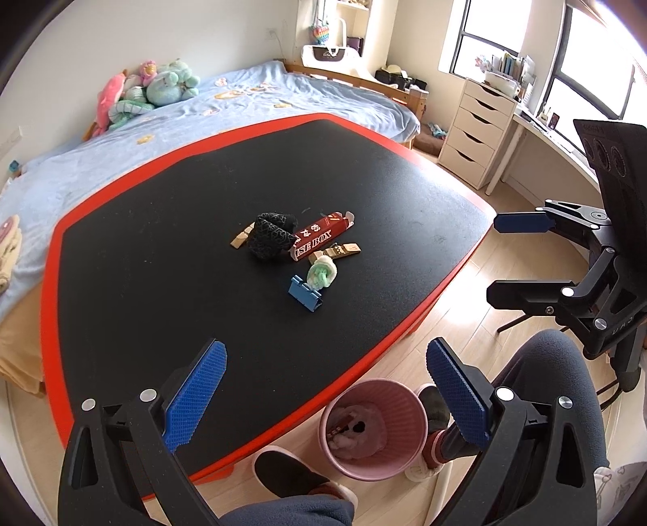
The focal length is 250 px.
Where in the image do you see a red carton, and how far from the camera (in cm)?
[320,236], 26.9 cm

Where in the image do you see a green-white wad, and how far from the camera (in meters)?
[322, 273], 0.234 meters

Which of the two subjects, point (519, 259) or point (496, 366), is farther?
point (519, 259)

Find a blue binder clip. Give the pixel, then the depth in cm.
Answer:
(305, 293), 22.3 cm

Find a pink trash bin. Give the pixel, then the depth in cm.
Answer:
(374, 429), 53.2 cm

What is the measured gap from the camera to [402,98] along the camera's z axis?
839 millimetres

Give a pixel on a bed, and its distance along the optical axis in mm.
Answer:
(251, 97), 853 mm

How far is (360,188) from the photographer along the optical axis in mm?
353

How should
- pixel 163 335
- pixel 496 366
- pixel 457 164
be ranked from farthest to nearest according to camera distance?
1. pixel 457 164
2. pixel 496 366
3. pixel 163 335

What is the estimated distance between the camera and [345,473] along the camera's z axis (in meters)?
0.327

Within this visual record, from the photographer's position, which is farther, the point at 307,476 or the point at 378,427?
the point at 378,427

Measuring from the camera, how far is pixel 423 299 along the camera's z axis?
0.810 feet

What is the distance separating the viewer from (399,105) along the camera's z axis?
82.1 centimetres

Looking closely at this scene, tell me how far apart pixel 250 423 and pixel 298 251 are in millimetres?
171

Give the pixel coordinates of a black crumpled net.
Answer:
(270, 238)

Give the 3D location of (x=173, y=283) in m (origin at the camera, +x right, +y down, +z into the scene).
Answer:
(-0.161, 0.010, 0.227)

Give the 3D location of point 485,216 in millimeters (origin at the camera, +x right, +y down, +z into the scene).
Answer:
(273, -99, 356)

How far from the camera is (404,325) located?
22.7 centimetres

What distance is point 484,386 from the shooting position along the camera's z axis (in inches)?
2.71

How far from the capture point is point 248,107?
75.5cm

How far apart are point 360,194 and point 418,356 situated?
54.6cm

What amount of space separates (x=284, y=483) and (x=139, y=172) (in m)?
0.732

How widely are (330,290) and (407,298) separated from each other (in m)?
0.080
